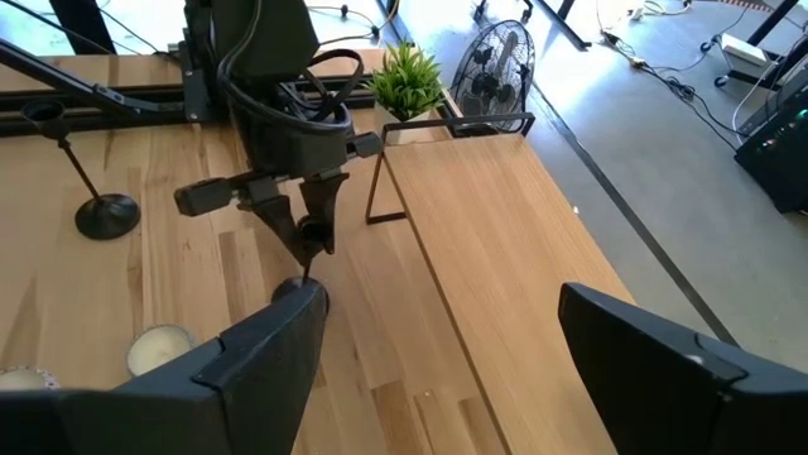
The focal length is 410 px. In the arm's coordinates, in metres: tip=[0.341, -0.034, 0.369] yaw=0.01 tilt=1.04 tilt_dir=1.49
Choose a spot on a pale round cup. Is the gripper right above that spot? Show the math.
Pale round cup: pixel (164, 341)
Going straight down, the gripper lands: below the image
Gap right in the image ≈ -0.219 m
Gap up in the image ≈ 0.116 m
Image right, in the arm's axes = (cos(yaw), sin(yaw)) = (cos(0.01), sin(0.01)) = (1.000, 0.010)
Image up, in the arm's axes = (-sin(yaw), cos(yaw)) = (-0.010, 1.000)
Move = gap right × image right + gap up × image up = -0.219 × (1.000, 0.010) + 0.116 × (-0.010, 1.000) = (-0.220, 0.114) m
Target = tip + move = (0.341, -0.034) + (-0.220, 0.114) = (0.121, 0.080) m
Length of the move = √((-0.220)² + 0.114²) = 0.248 m
Lined up (within 0.02 m)? 0.248 ≥ 0.02, so no
